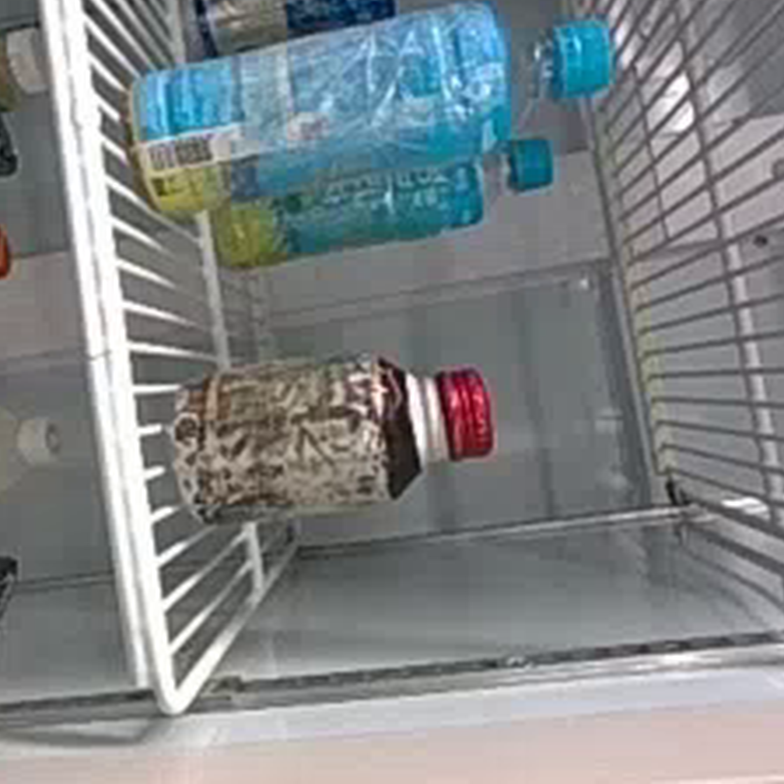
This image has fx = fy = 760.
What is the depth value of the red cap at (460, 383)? About 32 cm.
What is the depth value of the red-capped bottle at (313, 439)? About 30 cm.
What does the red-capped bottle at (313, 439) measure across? About 6 cm.
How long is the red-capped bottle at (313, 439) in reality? About 13 cm.
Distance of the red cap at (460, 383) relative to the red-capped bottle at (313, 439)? About 7 cm.
